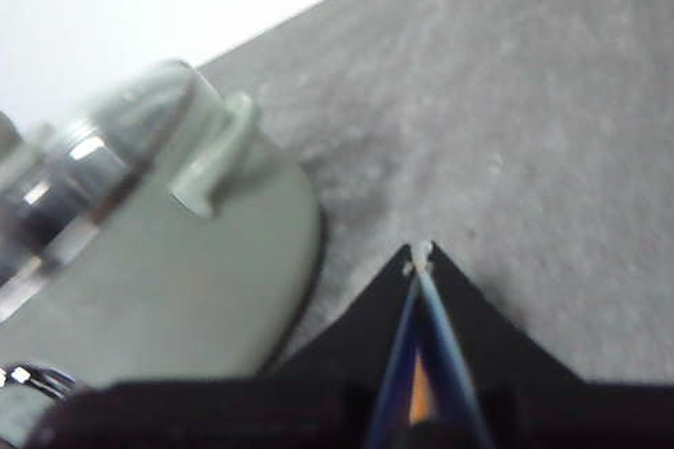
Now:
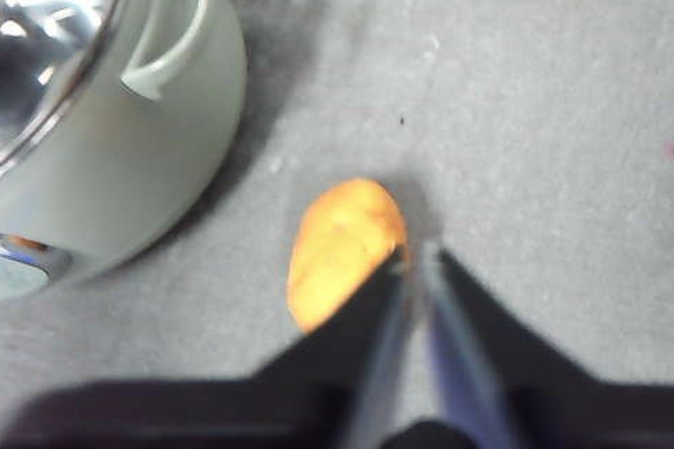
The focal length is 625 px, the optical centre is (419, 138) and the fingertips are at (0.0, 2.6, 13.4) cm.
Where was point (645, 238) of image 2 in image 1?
out of view
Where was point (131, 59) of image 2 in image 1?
[179, 173]
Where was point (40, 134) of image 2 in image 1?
[77, 247]
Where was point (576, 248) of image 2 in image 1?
out of view
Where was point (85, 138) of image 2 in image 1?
[133, 242]
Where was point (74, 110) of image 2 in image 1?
[117, 219]
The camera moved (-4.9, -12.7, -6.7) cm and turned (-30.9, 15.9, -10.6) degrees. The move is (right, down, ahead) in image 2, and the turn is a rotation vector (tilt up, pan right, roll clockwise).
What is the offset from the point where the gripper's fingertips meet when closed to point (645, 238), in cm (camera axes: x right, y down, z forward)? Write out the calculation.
In image 1: out of view, so can't triangulate
Depth by eye ≈ 33.1 cm
Right of the camera = (x − centre x) × depth ÷ focal length = (645 − 419) × 33.1 ÷ 625 = 12.0 cm
Down from the camera = (y − centre y) × depth ÷ focal length = (238 − 138) × 33.1 ÷ 625 = 5.3 cm
Offset = (right, down, depth) − fingertips = (12.0, 5.3, 33.1) − (0.0, 2.6, 13.4) = (12.0, 2.7, 19.7) cm
If I closed now, would that point be between the fingertips? no
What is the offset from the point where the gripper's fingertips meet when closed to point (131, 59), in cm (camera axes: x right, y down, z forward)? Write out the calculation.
In image 1: (179, 173)
Lens distortion: small
Without the rotation = (179, 173) rotated by (30.9, -15.9, 10.6) degrees = (-84, -307)
Parallax in y = -307 − 59 = -366 px
Pixels from centre = -307 − 138 = -445 px
Depth = (focal length × move down − pixels from centre × move ahead) ÷ parallax = (625 × (-12.7) − (-445) × (-6.7)) ÷ (-366) = (-7937.5 − 2981.5) ÷ (-366) = -10919 ÷ (-366) = 29.8 cm
Right of the camera = (x − centre x) × depth ÷ focal length = (131 − 419) × 29.8 ÷ 625 = -13.7 cm
Down from the camera = (y − centre y) × depth ÷ focal length = (59 − 138) × 29.8 ÷ 625 = -3.8 cm
Offset = (right, down, depth) − fingertips = (-13.7, -3.8, 29.8) − (0.0, 2.6, 13.4) = (-13.7, -6.4, 16.4) cm
If I closed now, would that point be between the fingertips? no
